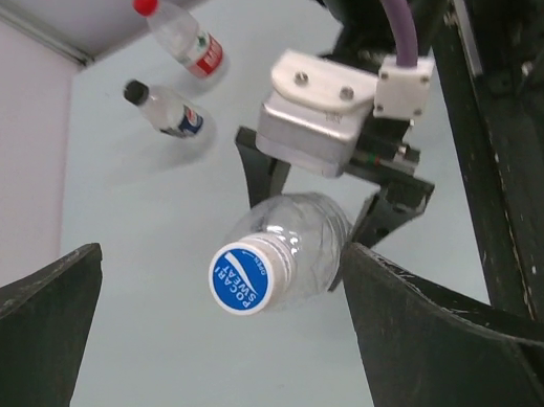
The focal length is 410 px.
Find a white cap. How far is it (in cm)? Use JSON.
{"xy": [251, 270], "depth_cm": 15.9}
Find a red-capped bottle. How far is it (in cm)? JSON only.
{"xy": [191, 45], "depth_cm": 59.1}
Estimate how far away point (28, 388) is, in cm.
9.5
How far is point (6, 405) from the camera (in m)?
0.085
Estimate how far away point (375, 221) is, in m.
0.242
